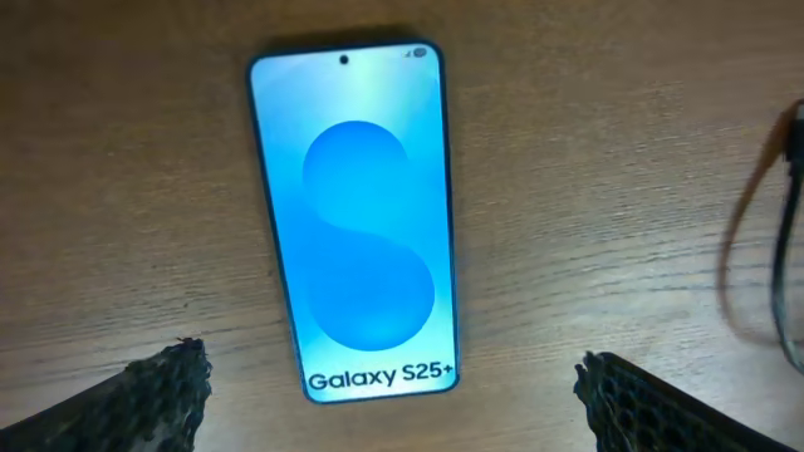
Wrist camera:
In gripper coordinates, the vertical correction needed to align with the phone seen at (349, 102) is 1.8 inches up.
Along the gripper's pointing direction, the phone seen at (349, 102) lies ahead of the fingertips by 3.7 inches.
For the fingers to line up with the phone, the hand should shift 0.8 inches to the left.
